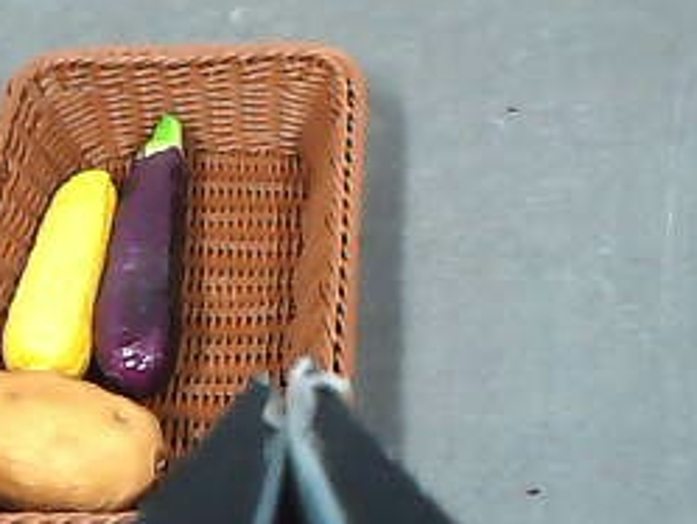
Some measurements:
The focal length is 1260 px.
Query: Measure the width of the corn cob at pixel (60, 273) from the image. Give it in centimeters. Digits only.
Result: 3.7
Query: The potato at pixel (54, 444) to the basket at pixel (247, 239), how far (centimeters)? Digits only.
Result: 17.6
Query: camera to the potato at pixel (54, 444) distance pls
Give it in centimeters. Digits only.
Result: 51.3
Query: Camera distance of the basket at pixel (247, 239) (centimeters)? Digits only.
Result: 65.5
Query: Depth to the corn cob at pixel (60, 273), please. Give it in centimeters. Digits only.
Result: 58.7
